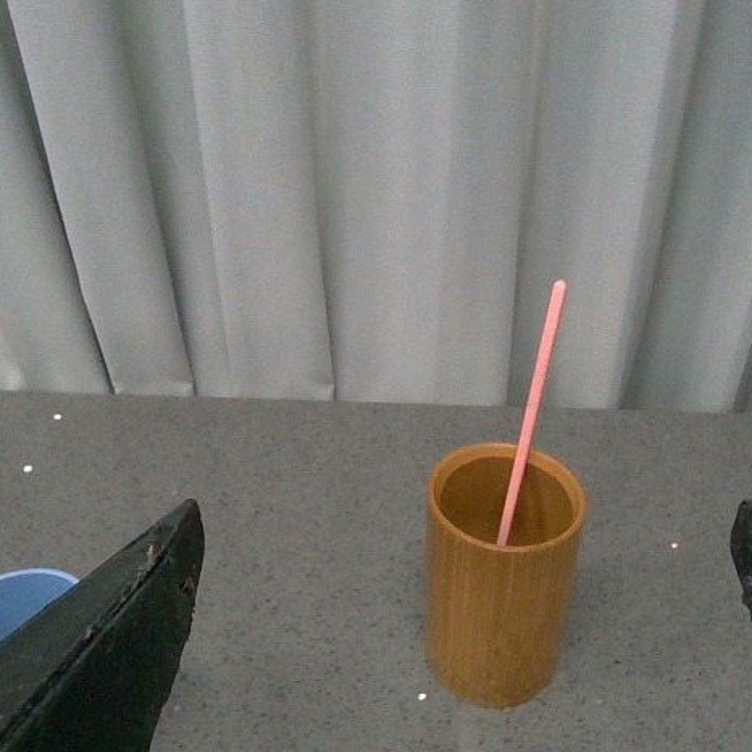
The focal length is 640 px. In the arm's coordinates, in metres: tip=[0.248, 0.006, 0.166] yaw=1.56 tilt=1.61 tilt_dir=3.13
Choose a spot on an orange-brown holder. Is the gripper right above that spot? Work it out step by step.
Orange-brown holder: pixel (502, 573)
Where the gripper would land: below the picture
Gap right in the picture ≈ 0.035 m
Gap up in the picture ≈ 0.148 m
Picture right, in the arm's axes = (cos(yaw), sin(yaw)) = (cos(1.56), sin(1.56)) = (0.011, 1.000)
Picture up, in the arm's axes = (-sin(yaw), cos(yaw)) = (-1.000, 0.011)
Move = gap right · picture right + gap up · picture up = 0.035 · (0.011, 1.000) + 0.148 · (-1.000, 0.011) = (-0.148, 0.037) m
Goal = tip + move = (0.248, 0.006) + (-0.148, 0.037) = (0.100, 0.043) m
Distance to move = √((-0.148)² + 0.037²) = 0.153 m
Lined up (within 0.02 m)? 0.153 ≥ 0.02, so no
